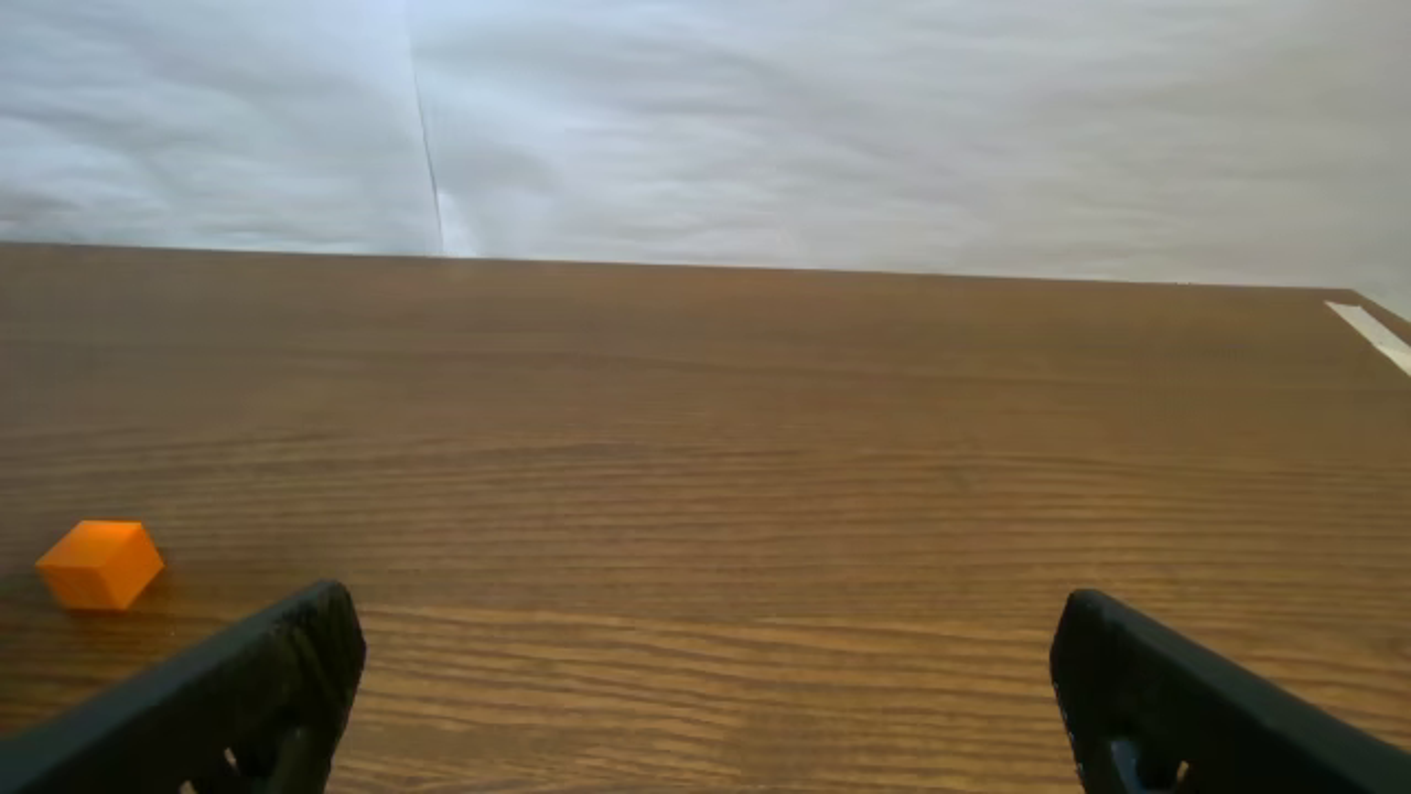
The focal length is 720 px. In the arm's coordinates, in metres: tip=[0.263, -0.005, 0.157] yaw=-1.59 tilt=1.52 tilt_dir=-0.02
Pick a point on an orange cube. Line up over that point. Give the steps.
Orange cube: at (100, 563)
Spot straight below the gripper: below the picture
Offset right in the picture ≈ -0.248 m
Offset up in the picture ≈ 0.144 m
Picture right, in the arm's axes = (cos(yaw), sin(yaw)) = (cos(-1.59), sin(-1.59)) = (-0.019, -1.000)
Picture up, in the arm's axes = (-sin(yaw), cos(yaw)) = (1.000, -0.019)
Move = offset right × picture right + offset up × picture up = -0.248 × (-0.019, -1.000) + 0.144 × (1.000, -0.019) = (0.149, 0.245) m
Target = tip + move = (0.263, -0.005) + (0.149, 0.245) = (0.412, 0.240) m
Length of the move = √(0.149² + 0.245²) = 0.287 m
Already lined up (within 0.02 m)? 0.287 ≥ 0.02, so no
